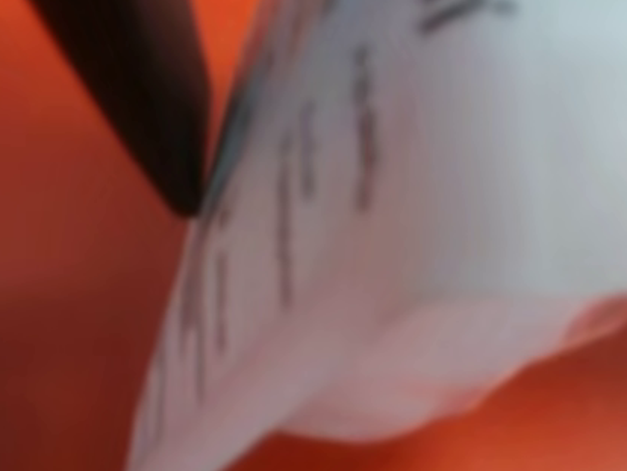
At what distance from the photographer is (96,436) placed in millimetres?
109

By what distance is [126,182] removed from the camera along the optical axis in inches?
5.09

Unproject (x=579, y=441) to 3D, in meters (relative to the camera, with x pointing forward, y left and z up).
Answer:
(0.105, -0.030, -0.024)

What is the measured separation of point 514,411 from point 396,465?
1.5 cm

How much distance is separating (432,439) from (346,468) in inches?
0.41

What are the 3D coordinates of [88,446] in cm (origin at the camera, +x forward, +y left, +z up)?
(10.8, 2.6, -2.4)

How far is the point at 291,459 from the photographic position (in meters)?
0.11

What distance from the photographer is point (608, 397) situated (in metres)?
0.11

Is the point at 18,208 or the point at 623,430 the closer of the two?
the point at 623,430

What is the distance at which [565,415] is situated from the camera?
4.19 inches

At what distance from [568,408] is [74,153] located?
75mm

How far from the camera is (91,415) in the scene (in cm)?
11.0

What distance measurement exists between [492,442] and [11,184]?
73 mm

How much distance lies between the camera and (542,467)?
0.339 feet

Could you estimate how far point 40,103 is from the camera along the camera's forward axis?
0.453 ft

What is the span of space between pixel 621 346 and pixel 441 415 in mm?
24

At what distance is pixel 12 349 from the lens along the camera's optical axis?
0.12m

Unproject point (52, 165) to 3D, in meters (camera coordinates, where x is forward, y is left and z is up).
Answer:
(0.132, 0.036, 0.010)

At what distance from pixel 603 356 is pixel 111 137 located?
0.242 ft
